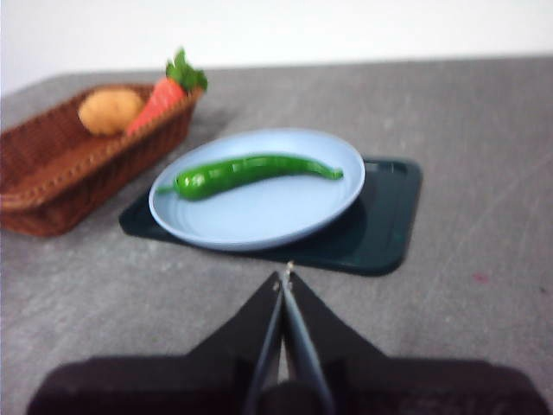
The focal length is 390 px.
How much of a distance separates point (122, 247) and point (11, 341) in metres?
0.106

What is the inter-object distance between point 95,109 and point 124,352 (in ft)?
1.161

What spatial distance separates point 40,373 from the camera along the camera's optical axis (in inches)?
9.93

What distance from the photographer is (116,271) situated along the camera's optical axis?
1.062 feet

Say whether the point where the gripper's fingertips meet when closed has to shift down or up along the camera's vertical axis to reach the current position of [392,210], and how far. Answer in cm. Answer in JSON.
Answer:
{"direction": "up", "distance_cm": 2.6}

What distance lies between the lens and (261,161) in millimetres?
385

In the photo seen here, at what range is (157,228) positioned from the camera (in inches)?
14.12

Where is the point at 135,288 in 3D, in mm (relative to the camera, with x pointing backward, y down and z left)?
(-304, 64, 115)

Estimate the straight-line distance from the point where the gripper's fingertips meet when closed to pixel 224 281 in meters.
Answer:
0.184

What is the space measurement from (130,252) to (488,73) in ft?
1.765

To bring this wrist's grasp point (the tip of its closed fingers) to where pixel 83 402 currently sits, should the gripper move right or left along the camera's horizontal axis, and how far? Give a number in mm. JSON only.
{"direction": "left", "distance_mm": 28}

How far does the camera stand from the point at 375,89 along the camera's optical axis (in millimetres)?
579

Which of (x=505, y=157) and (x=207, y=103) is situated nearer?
(x=505, y=157)

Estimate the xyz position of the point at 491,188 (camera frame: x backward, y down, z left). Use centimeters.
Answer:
(-34.6, -1.5, -18.4)

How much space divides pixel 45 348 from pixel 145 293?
72 mm

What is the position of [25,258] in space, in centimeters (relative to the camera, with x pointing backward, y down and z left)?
(-35.4, 4.7, 23.4)

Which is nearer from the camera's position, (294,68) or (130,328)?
(130,328)

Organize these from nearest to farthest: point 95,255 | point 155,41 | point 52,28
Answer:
point 95,255 → point 155,41 → point 52,28

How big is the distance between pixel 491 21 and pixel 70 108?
0.632 metres

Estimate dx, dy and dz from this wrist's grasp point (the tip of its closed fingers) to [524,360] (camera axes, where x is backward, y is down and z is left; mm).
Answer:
(-93, 56, -132)

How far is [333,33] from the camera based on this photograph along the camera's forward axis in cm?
69.2

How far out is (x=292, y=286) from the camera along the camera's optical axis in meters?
0.115

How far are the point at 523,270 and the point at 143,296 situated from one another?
273 millimetres

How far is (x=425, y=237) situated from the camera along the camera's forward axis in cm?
30.8

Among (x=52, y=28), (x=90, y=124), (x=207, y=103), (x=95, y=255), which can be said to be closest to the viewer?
(x=95, y=255)

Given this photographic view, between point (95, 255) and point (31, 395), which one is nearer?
point (31, 395)

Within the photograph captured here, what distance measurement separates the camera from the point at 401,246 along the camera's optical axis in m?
0.294
